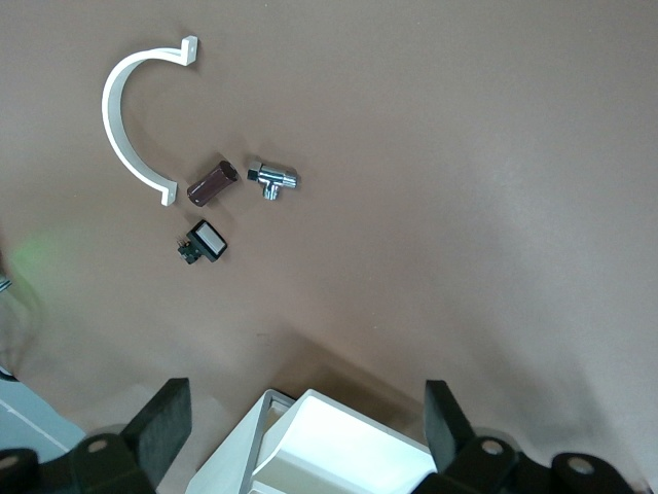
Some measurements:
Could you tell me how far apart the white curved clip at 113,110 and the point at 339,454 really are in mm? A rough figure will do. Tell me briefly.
Best guess: 578 mm.

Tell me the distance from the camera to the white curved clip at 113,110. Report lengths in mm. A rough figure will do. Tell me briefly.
460 mm.

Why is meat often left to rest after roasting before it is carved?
Resting helps the meat hold on to its juices when it is cut.

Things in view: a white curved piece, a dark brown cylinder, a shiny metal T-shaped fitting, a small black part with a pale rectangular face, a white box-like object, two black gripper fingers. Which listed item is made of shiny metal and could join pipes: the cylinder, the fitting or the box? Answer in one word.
Fitting

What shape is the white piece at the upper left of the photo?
It is curved like a letter C, with small tabs at its ends.

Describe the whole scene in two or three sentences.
Several small parts lie on a plain beige-grey surface, including a curved white piece, a dark brown cylinder, a shiny metal fitting and a small black part with a pale face. A white box-like object sits at the bottom between two black gripper fingers. Something pale blue is partly visible in the lower left corner.

